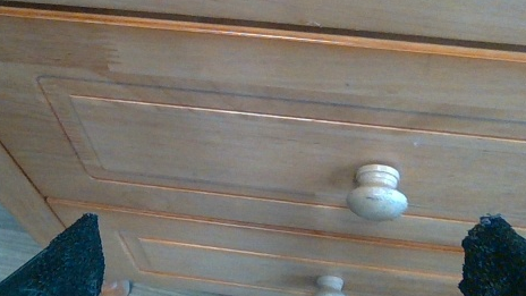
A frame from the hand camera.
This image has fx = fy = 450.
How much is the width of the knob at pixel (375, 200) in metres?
0.020 m
